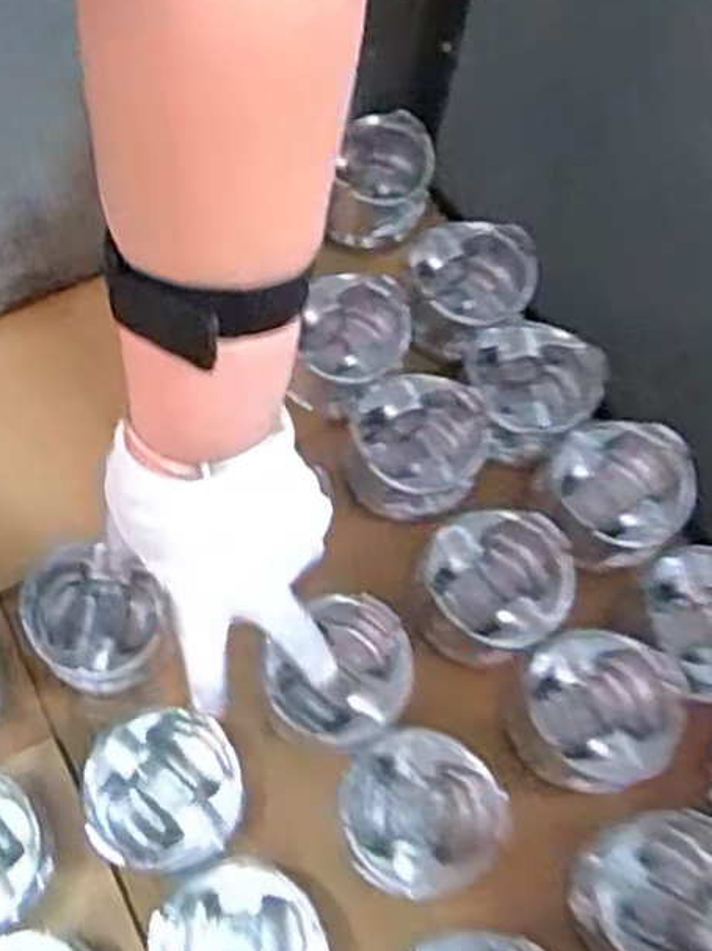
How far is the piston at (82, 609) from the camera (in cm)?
59.7
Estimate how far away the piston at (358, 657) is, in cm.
58.0
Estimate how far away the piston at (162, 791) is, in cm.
55.0
